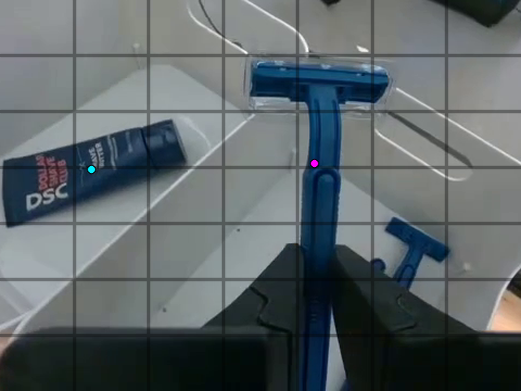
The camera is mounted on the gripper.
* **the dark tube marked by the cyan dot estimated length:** 10.3cm
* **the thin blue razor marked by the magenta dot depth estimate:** 9.6cm
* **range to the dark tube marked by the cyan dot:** 20.0cm
